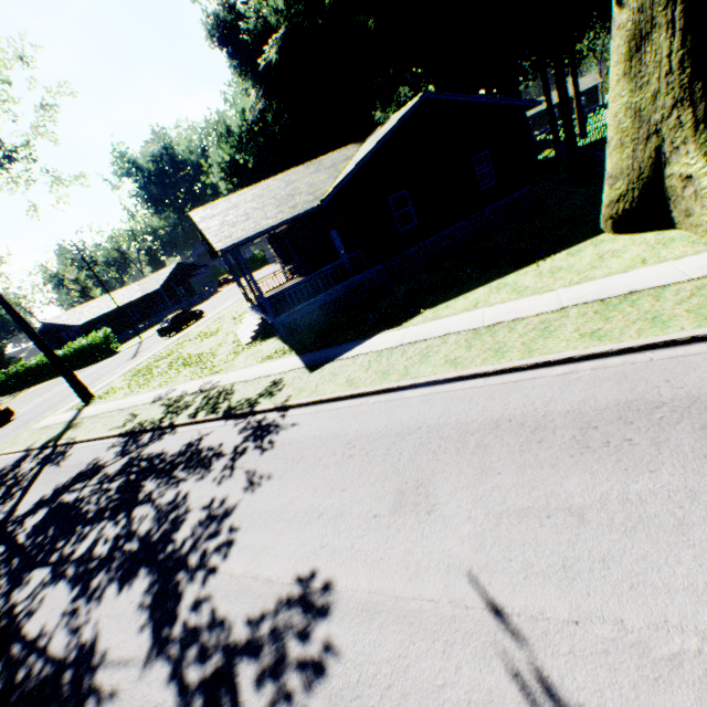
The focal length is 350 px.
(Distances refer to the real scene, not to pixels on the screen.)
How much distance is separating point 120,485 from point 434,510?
29.4 ft

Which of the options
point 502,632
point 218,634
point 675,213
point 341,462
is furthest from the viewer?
point 675,213

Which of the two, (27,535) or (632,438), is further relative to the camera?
(27,535)

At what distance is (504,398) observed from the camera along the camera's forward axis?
20.9 feet

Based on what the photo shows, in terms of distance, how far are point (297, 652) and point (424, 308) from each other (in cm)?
989

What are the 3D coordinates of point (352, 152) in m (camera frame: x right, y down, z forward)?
(-0.03, -10.40, 18.34)

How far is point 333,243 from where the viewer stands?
1862cm

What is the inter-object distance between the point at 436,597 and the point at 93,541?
25.5ft

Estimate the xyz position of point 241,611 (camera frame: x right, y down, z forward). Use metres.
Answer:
(-1.50, 3.46, 4.74)

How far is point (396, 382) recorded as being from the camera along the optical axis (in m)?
8.20

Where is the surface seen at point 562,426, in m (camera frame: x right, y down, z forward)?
(3.11, 1.09, 5.25)

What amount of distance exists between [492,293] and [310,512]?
8305 millimetres

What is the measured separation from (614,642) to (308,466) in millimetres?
5009

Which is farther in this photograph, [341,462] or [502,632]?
[341,462]

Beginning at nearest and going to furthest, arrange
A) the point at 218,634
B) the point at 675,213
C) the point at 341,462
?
the point at 218,634 < the point at 341,462 < the point at 675,213

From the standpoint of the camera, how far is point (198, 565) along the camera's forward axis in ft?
19.1

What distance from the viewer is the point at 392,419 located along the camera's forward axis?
720 cm

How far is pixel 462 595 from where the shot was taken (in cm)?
381

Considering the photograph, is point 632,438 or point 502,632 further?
point 632,438

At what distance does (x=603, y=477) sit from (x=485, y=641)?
2.37 metres

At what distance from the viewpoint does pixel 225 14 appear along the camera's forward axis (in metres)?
28.5

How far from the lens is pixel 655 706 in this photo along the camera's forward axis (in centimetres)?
263

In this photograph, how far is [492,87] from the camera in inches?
1268
